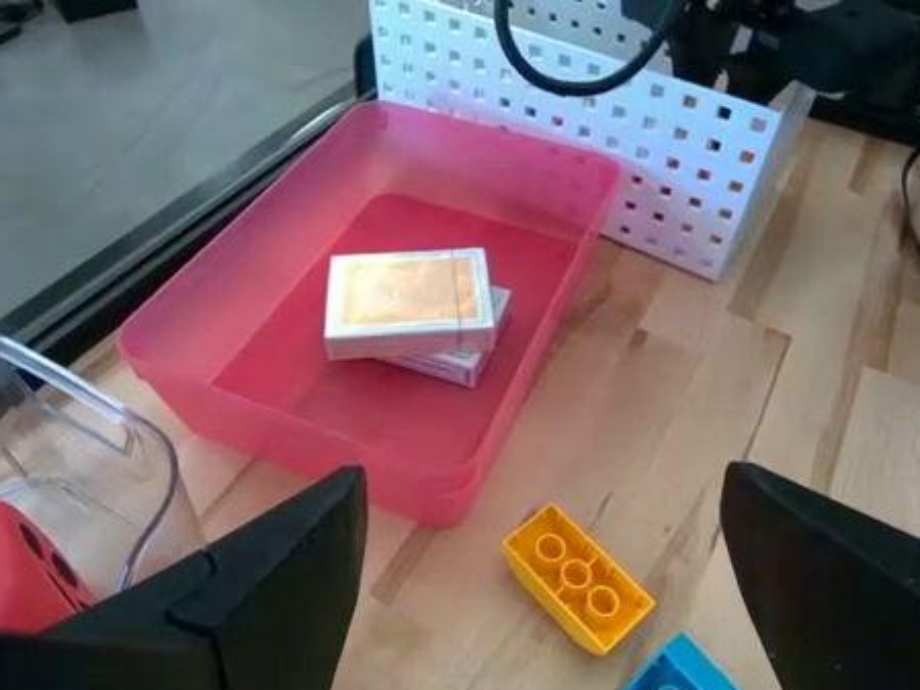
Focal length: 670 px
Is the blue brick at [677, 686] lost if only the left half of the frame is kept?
yes
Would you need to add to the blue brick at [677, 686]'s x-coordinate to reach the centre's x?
no
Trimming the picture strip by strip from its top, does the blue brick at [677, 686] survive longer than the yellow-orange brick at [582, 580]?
yes
